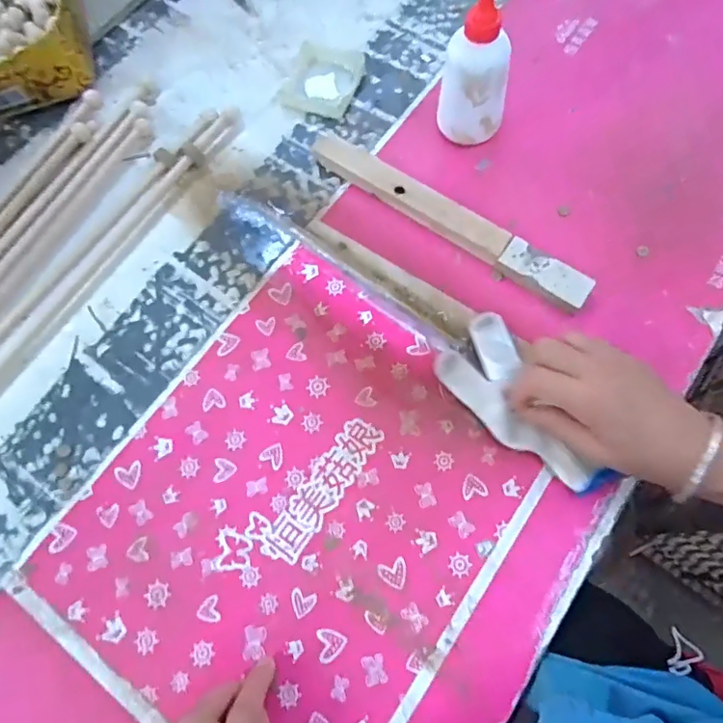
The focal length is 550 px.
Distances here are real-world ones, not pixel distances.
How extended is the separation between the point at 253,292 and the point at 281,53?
0.941 feet

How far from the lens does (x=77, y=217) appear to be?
541 millimetres

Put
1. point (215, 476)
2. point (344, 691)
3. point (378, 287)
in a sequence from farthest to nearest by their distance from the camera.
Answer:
point (378, 287), point (215, 476), point (344, 691)

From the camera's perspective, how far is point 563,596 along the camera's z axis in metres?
0.395

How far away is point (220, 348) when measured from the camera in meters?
0.479

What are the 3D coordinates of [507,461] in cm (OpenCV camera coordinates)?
(11.6, 7.9, 43.3)

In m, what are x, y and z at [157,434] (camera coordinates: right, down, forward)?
(-0.170, 0.061, 0.455)

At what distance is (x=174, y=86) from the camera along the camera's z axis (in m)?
0.582

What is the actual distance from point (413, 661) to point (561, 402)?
213 mm

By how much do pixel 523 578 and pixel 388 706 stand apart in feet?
0.426

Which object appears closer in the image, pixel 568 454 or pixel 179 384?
pixel 568 454

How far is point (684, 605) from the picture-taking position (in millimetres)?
953

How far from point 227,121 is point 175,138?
0.056 m

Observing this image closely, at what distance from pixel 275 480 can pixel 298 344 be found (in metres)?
0.118

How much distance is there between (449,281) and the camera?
503mm

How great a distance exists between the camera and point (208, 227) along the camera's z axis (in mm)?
525

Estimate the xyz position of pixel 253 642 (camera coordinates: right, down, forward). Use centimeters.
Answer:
(-7.8, 20.3, 39.5)

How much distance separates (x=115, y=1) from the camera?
2.075 ft

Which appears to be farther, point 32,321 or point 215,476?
point 32,321

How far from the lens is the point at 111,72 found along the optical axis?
1.937 feet

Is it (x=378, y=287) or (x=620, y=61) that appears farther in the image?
(x=620, y=61)

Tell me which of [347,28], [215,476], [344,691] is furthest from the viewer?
[347,28]

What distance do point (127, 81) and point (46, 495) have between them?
0.432 m
